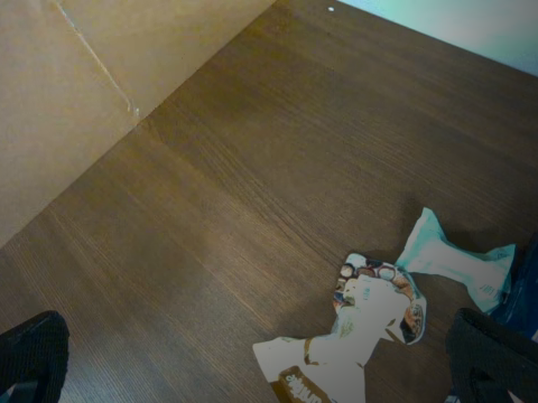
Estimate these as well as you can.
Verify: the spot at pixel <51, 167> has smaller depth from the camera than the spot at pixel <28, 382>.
no

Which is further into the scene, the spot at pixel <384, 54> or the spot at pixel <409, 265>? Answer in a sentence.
The spot at pixel <384, 54> is more distant.

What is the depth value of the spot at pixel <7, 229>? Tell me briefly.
Somewhere near 55.5 cm.

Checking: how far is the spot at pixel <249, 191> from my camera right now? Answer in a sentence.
The camera is 53.0 cm from the spot at pixel <249, 191>.

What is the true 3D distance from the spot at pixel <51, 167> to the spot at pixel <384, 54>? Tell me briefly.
approx 56.2 cm

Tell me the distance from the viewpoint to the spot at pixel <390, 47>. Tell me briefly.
Roughly 60.7 cm from the viewpoint.

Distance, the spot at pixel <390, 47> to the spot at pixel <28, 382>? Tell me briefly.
Roughly 66.1 cm.

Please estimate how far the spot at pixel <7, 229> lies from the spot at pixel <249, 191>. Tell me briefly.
Roughly 37.7 cm in a straight line.

